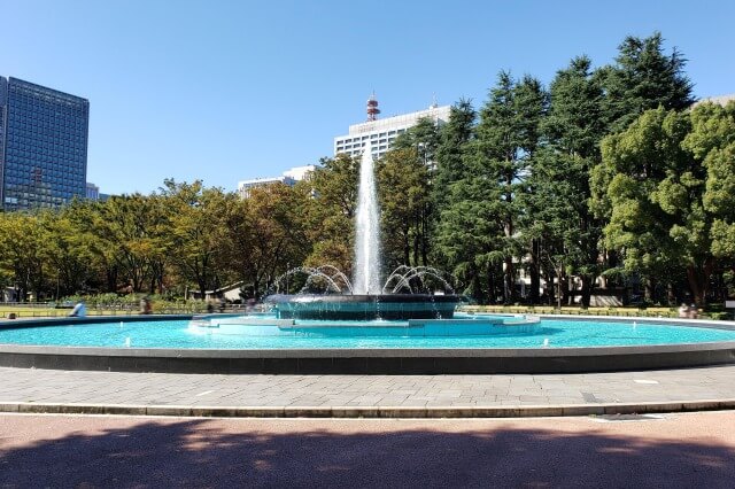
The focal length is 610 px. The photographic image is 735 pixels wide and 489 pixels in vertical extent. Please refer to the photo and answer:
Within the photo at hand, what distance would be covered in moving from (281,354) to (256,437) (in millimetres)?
5308

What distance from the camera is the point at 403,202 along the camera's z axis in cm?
6044

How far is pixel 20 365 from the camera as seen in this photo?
14.9 metres

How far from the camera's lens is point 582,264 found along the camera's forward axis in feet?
172

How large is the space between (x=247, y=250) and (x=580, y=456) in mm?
52296

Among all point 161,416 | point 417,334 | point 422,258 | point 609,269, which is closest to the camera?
point 161,416

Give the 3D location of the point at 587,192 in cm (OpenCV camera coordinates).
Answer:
(1926, -458, 5362)

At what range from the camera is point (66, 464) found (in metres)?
7.17

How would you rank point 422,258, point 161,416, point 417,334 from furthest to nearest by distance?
point 422,258 > point 417,334 > point 161,416

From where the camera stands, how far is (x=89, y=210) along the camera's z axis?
6900 centimetres

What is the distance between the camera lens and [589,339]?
23203 millimetres

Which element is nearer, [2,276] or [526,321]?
[526,321]

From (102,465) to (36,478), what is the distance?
74 cm

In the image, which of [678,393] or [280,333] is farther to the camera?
[280,333]

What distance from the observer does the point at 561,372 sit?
14.1m

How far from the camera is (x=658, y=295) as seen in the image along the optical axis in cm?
6531

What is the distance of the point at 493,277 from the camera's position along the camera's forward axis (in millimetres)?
66562

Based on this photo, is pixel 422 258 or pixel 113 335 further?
pixel 422 258

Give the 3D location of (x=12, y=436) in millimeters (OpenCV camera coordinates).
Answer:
(-4917, 2661, 8469)

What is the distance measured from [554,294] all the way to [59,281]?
5984cm

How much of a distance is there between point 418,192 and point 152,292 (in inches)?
1329

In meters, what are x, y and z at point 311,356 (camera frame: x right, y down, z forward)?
(-1.25, 2.51, 13.72)

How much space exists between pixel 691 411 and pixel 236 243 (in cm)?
5017
